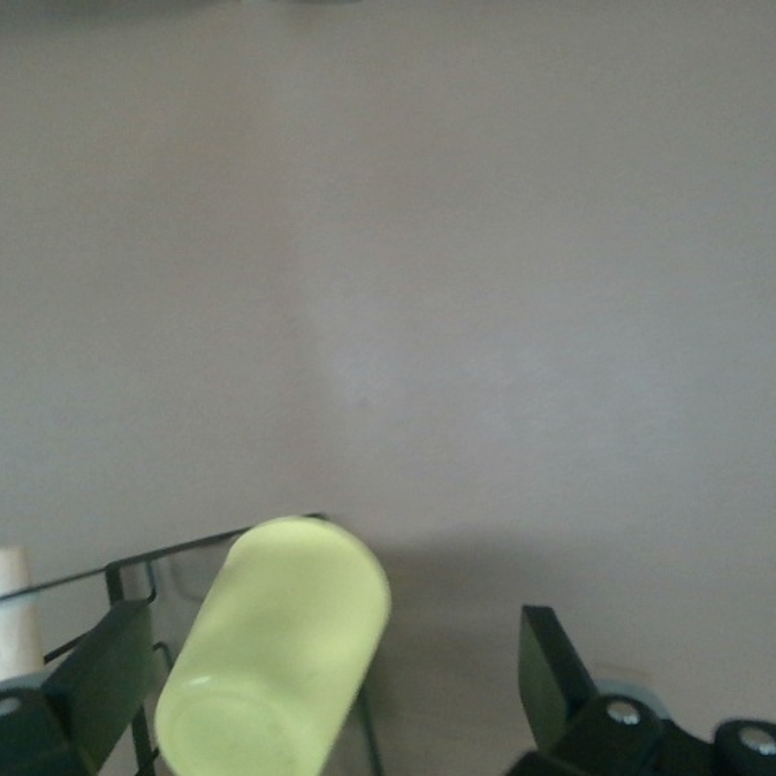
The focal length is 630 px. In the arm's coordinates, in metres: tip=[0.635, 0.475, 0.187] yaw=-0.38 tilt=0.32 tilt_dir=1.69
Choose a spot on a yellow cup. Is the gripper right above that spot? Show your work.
Yellow cup: pixel (278, 655)
Spot straight below the gripper: (370, 591)
Gap right in the picture ≈ -0.019 m
Gap up in the picture ≈ -0.012 m
Picture right, in the arm's axes = (cos(yaw), sin(yaw)) = (cos(-0.38), sin(-0.38)) = (0.929, -0.371)
Picture up, in the arm's axes = (-sin(yaw), cos(yaw)) = (0.371, 0.929)
Move = gap right · picture right + gap up · picture up = -0.019 · (0.929, -0.371) + (-0.012) · (0.371, 0.929) = (-0.022, -0.004) m
New position = tip + move = (0.635, 0.475) + (-0.022, -0.004) = (0.613, 0.471) m
Length of the move = √((-0.022)² + (-0.004)²) = 0.022 m
Lined up (within 0.02 m)? 0.022 ≥ 0.02, so no
